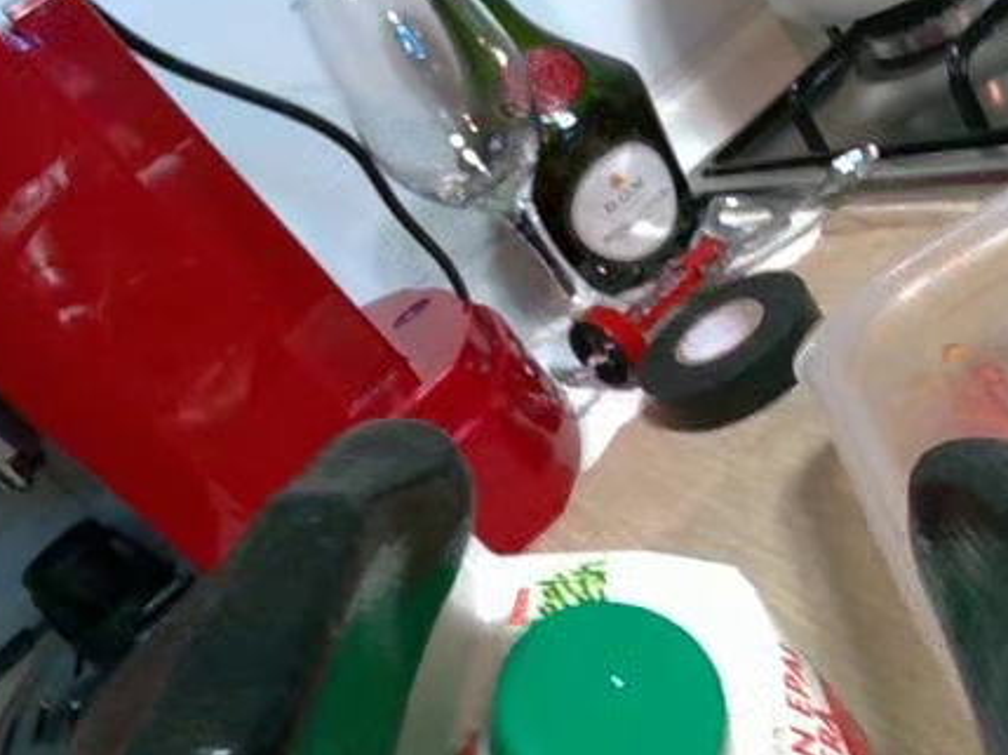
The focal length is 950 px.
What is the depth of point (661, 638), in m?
0.108
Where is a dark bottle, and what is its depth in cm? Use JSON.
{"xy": [581, 121], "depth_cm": 44.7}
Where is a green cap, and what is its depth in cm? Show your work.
Pixel: (612, 723)
Opposite edges: (492, 708), (725, 754)
Size in the image = √((725 − 492)² + (754 − 708)²) = 237 px
True size ≈ 2.5 cm
Distance from the camera = focal length × true size ÷ size in the image = 950 × 2.5 ÷ 237 = 10.0 cm
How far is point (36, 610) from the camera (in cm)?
44.1
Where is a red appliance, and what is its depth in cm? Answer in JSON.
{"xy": [137, 290], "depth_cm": 28.3}
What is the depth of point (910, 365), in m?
0.201
